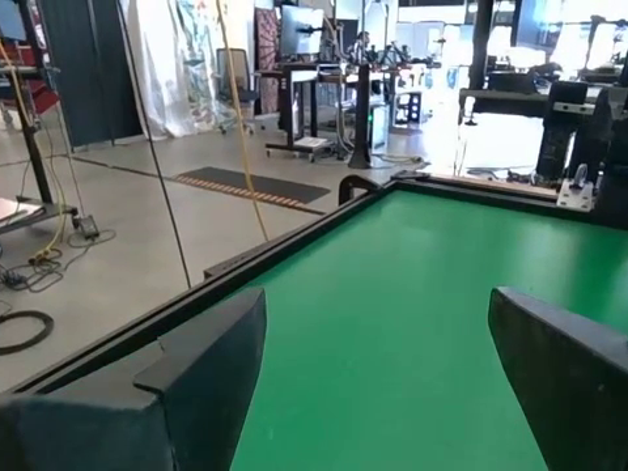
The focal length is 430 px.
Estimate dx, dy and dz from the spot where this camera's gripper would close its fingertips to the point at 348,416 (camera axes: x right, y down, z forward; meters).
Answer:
(0.008, 0.110, 0.192)

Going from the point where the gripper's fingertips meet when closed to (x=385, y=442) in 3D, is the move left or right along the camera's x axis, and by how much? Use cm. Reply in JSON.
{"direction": "right", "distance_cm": 3.0}

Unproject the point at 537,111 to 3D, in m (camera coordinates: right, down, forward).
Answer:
(0.647, -0.359, 1.186)

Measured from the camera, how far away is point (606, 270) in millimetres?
493

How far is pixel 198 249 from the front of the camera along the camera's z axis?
101.53 inches

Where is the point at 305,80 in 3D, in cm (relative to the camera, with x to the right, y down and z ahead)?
(-7.9, -158.2, 435.7)

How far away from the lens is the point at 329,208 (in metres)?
3.154

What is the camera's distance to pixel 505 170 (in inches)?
140.40

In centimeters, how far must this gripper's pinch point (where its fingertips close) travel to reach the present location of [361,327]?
30.1

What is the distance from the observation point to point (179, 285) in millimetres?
2182

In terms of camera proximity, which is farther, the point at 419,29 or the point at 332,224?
the point at 419,29

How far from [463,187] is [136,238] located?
2.393 meters

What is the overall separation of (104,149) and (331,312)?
5.259 metres

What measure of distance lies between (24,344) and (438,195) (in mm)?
1806

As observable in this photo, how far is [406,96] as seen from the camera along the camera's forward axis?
514.6 centimetres

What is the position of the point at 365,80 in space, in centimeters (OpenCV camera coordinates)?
(49.5, -146.7, 400.0)

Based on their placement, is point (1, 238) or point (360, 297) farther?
point (1, 238)

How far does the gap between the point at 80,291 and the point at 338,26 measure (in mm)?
3620

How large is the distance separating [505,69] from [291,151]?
360.5 centimetres

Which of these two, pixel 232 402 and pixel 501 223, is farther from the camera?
pixel 501 223

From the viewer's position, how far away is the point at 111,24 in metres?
4.689

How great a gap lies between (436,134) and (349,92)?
1157mm

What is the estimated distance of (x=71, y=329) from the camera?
1.879 m

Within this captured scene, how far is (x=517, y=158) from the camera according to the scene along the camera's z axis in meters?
3.599

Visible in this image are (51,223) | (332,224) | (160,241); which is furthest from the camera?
(51,223)

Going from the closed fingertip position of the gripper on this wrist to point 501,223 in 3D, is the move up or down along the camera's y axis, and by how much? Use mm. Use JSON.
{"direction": "up", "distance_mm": 40}

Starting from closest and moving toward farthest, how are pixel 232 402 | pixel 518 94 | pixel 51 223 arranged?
pixel 232 402, pixel 518 94, pixel 51 223
